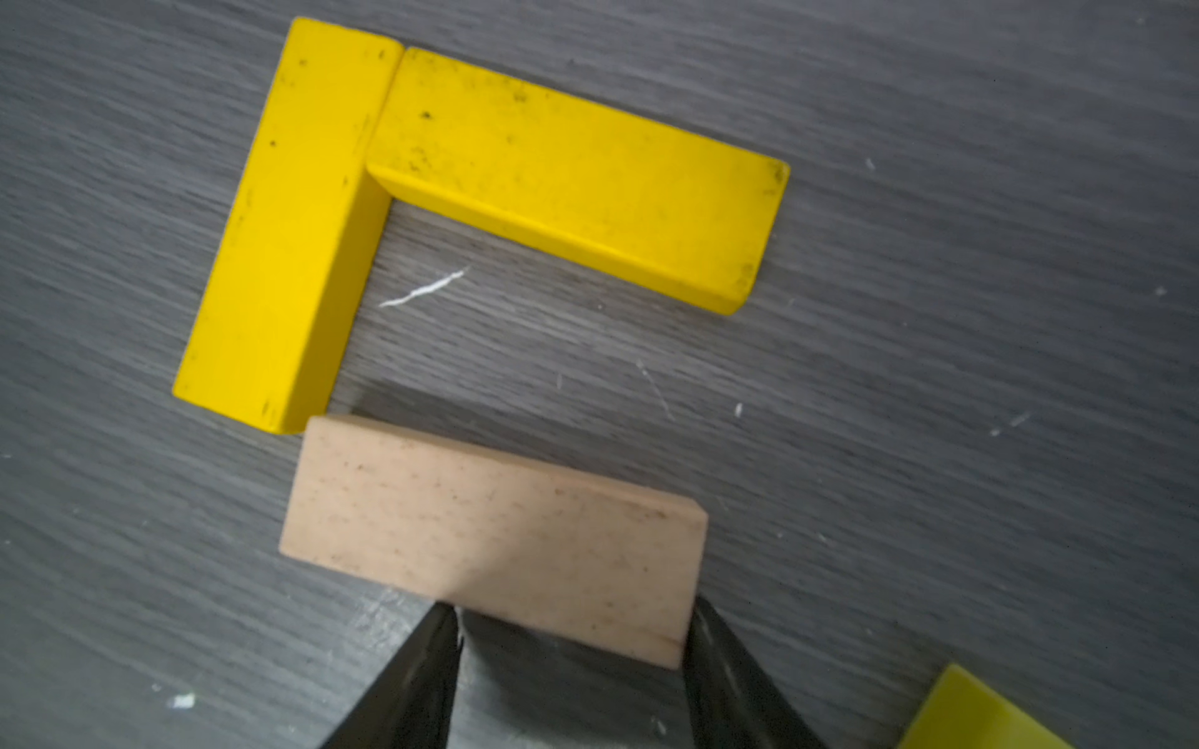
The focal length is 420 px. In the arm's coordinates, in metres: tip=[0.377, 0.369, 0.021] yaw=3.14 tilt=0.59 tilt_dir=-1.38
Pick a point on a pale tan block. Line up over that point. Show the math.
Pale tan block: pixel (493, 531)
Where the gripper would land: (582, 616)
Gap right in the picture ≈ -0.017 m
Gap up in the picture ≈ 0.020 m
Picture right, in the arm's axes = (cos(yaw), sin(yaw)) = (cos(3.14), sin(3.14)) = (-1.000, 0.002)
Picture up, in the arm's axes = (-sin(yaw), cos(yaw)) = (-0.002, -1.000)
Move = gap right × picture right + gap up × picture up = -0.017 × (-1.000, 0.002) + 0.020 × (-0.002, -1.000) = (0.017, -0.020) m
Target = tip + move = (0.377, 0.369) + (0.017, -0.020) = (0.394, 0.349) m
Length of the move = √(0.017² + (-0.020)²) = 0.026 m
Already lined up (within 0.02 m)? 0.026 ≥ 0.02, so no
